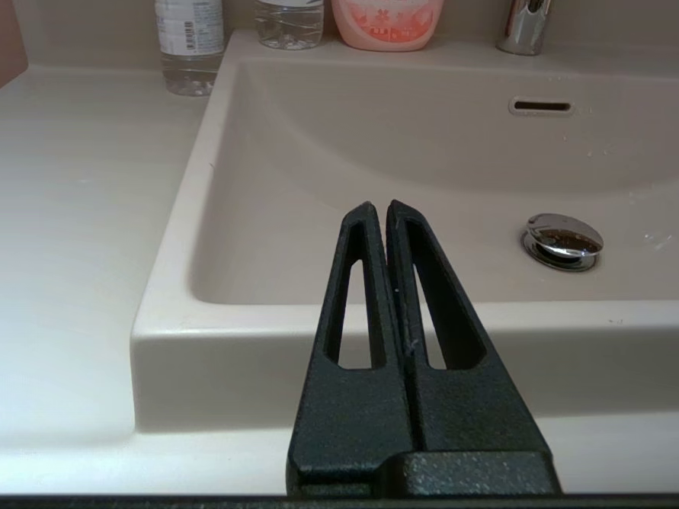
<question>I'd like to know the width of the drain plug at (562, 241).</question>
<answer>2.5 inches</answer>
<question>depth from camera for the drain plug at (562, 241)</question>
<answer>16.6 inches</answer>
